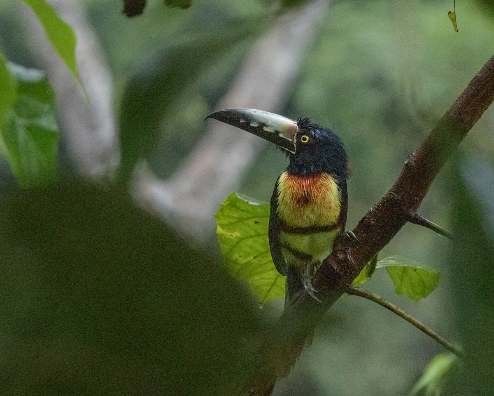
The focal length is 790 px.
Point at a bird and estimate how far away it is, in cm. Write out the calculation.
Position in the image: (301, 193)
Opposite edges: (286, 117), (318, 300)
Apparent span = sqrt((318 - 286)^2 + (300 - 117)^2) = 186 px
Real span ≈ 21.5 cm
Depth = focal length * real span / apparent span = 790 * 21.5 / 186 = 91.3 cm
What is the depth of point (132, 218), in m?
0.45
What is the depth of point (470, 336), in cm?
44.4
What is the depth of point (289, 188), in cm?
92.2
